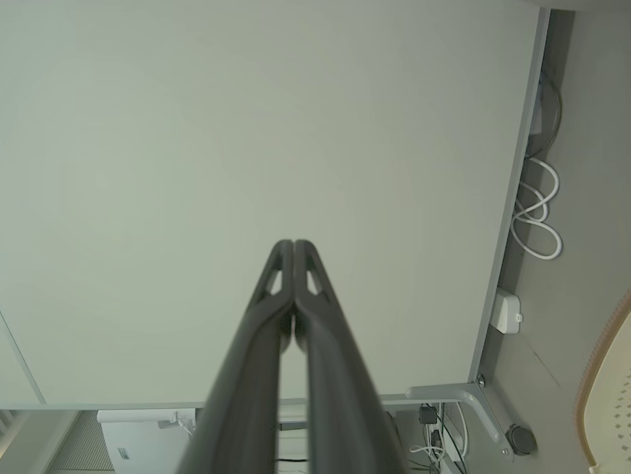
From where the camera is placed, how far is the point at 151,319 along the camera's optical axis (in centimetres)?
77.9

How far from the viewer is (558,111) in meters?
0.647

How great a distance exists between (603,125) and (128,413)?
51.46 inches

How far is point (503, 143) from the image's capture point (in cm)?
65.5

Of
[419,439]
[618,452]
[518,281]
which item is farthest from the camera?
[419,439]

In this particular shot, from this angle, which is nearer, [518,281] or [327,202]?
[327,202]

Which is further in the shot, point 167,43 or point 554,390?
point 554,390

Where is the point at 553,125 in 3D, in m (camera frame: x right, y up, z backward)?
(0.457, 0.215, -0.664)

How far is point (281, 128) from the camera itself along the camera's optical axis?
614 mm

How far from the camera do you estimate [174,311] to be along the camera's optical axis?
0.774 m

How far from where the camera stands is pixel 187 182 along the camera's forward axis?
2.117 feet

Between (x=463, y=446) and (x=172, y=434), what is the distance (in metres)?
0.955

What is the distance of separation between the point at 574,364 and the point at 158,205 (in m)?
0.857

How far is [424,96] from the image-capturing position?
60.8 centimetres

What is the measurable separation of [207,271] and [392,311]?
0.434 metres

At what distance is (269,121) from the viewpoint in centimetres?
60.7

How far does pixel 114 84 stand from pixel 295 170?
1.145ft

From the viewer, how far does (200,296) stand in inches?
29.97

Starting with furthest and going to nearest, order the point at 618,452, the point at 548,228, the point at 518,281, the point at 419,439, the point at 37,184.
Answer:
the point at 419,439 → the point at 518,281 → the point at 548,228 → the point at 37,184 → the point at 618,452

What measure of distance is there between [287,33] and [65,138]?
1.452 ft

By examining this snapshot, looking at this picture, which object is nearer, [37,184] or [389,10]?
[389,10]

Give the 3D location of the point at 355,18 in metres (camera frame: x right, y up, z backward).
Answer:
(0.065, 0.355, -0.548)

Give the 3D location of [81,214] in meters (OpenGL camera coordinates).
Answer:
(-0.472, 0.046, -0.655)
